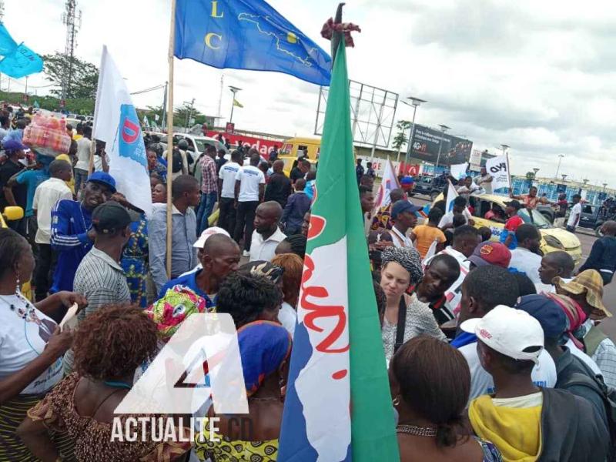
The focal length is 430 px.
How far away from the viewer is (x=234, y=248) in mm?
2924

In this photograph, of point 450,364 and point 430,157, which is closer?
point 450,364

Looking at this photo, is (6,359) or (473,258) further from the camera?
(473,258)

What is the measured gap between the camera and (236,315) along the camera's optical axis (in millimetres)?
2008

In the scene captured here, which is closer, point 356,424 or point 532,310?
point 356,424

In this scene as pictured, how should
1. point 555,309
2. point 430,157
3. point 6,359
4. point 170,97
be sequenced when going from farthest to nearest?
point 430,157, point 170,97, point 555,309, point 6,359

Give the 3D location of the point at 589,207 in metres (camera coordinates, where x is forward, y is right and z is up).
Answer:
(24.30, 15.81, 1.32)

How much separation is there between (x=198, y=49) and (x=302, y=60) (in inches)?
42.7

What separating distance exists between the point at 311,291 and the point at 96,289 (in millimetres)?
1715

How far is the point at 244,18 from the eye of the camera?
4148mm

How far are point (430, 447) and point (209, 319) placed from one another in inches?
44.9

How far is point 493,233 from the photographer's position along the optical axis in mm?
9609

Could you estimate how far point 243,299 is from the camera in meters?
2.00

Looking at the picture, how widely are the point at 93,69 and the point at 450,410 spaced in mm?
66995

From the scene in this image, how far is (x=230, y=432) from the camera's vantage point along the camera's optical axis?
168 cm

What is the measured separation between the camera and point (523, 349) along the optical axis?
73.4 inches

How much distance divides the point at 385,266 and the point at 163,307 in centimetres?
157

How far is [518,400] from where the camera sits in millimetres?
1858

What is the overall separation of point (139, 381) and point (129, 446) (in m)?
0.25

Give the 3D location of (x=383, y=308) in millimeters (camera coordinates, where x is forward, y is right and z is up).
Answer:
(2676, 464, -479)

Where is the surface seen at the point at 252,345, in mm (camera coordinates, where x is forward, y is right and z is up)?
(1718, -219, -454)

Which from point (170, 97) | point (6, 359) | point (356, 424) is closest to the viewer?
point (356, 424)

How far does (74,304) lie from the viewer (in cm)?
250
